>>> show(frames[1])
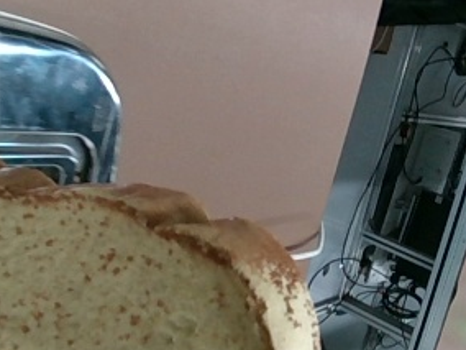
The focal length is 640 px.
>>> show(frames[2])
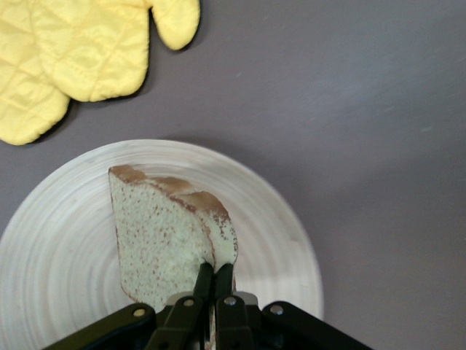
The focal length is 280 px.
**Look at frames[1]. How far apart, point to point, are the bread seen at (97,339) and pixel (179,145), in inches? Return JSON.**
{"value_in": 16.3}

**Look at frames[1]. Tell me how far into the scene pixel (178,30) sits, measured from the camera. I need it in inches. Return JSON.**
{"value_in": 21.4}

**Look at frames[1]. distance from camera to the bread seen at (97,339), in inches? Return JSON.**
{"value_in": 7.1}

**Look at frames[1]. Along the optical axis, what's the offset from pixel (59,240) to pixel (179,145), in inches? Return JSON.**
{"value_in": 15.8}

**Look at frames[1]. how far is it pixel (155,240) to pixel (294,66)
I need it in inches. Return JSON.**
{"value_in": 20.9}

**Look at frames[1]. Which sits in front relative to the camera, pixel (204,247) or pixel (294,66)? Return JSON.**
{"value": "pixel (204,247)"}

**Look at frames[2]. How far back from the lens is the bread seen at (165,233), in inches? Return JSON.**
{"value_in": 6.6}

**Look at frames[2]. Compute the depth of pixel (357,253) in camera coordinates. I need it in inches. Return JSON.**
{"value_in": 11.4}

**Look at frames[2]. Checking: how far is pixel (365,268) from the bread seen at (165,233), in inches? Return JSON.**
{"value_in": 8.8}

